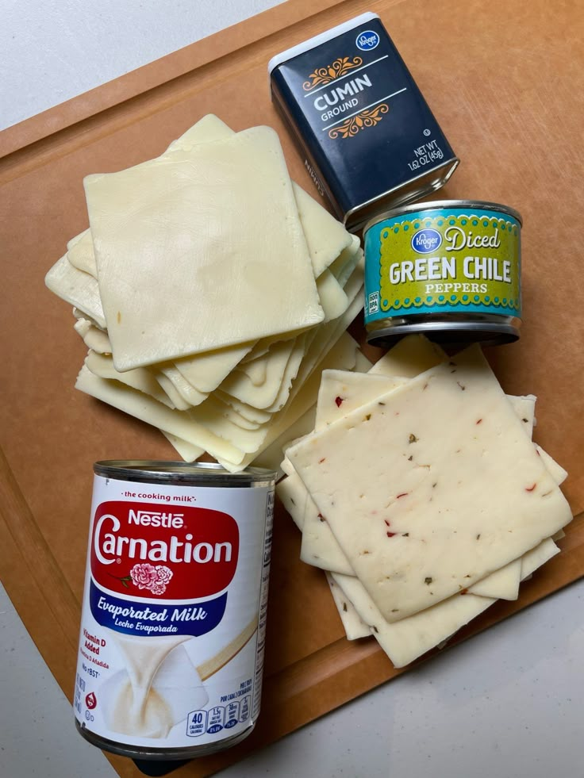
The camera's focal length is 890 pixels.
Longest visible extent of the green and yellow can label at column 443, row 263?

0.059m.

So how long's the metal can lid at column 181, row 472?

0.067m.

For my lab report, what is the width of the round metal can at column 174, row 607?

0.066m.

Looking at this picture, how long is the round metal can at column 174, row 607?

0.107m.

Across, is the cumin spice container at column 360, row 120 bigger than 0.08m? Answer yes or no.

No.

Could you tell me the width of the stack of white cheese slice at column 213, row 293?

0.115m.

